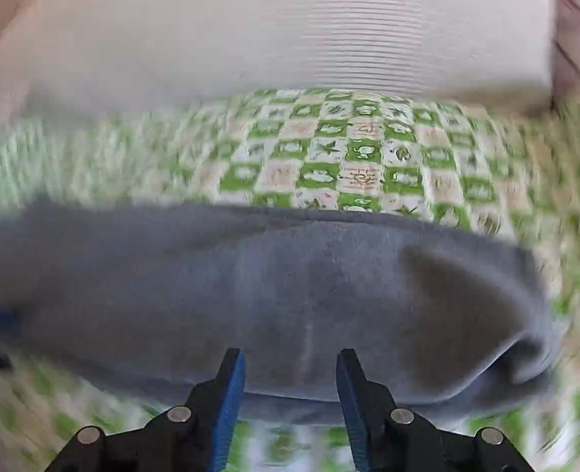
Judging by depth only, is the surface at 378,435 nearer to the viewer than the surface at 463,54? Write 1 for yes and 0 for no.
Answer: 1
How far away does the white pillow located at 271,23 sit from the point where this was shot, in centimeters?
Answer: 43.0 centimeters
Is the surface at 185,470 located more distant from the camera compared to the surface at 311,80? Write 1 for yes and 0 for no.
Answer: 0
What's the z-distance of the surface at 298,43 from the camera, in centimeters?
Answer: 44.9 centimeters
